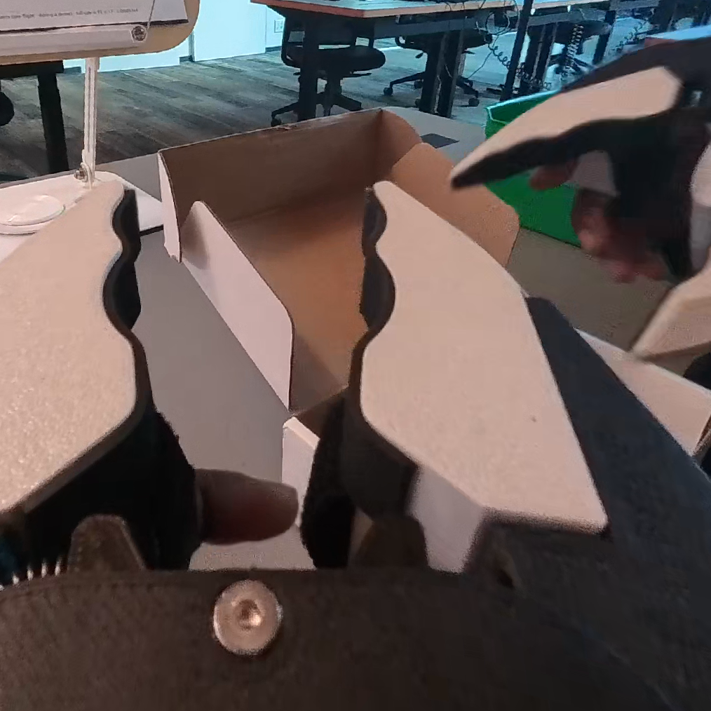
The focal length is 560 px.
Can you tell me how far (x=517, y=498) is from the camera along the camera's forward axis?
72 millimetres

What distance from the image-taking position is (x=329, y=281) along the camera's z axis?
0.954 ft

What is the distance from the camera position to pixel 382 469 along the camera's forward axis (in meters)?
0.077

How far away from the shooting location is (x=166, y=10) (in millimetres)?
409

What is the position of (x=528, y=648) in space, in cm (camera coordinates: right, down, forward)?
(1.3, 2.3, 5.8)

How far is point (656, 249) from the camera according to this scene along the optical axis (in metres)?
0.257

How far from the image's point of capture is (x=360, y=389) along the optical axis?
80 mm

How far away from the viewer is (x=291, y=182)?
0.995ft

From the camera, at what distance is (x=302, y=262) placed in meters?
0.292

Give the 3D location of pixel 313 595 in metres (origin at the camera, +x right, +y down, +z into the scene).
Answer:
(-0.005, 0.020, 0.057)

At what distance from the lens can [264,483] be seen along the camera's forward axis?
0.264m
